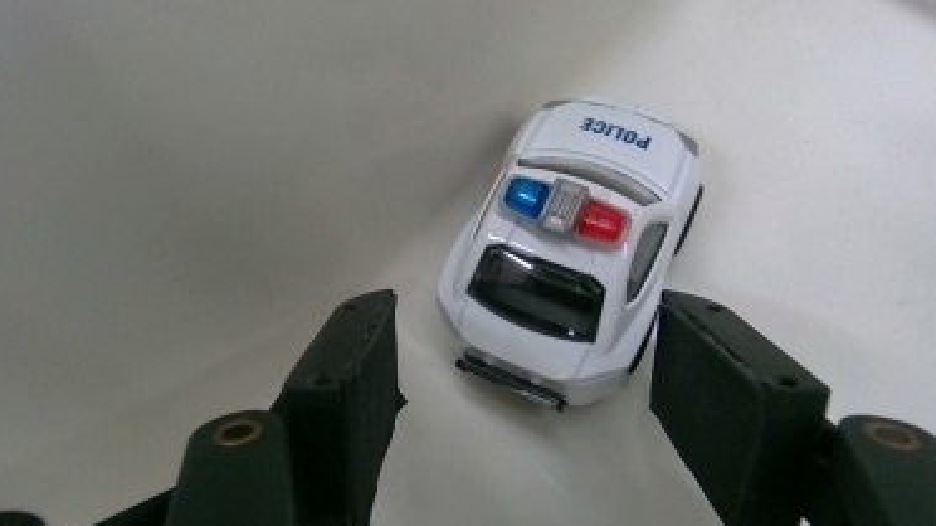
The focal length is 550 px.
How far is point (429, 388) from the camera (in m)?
0.125
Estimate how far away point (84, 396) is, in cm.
9.8
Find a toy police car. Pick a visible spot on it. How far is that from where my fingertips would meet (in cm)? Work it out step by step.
Where the fingertips would meet: at (522, 333), depth ~ 11.2 cm
Toy police car: at (574, 257), depth ~ 10.2 cm
Forward = object depth - fingertip depth = 10.2 - 11.2 = -1.0 cm
Right of the fingertips ~ 0.9 cm
Down from the fingertips ~ -1.5 cm
Total distance = sqrt(forward**2 + right**2 + down**2) = sqrt((-1.0)**2 + 0.9**2 + (-1.5)**2) = 2.0 cm
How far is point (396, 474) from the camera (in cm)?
12.2
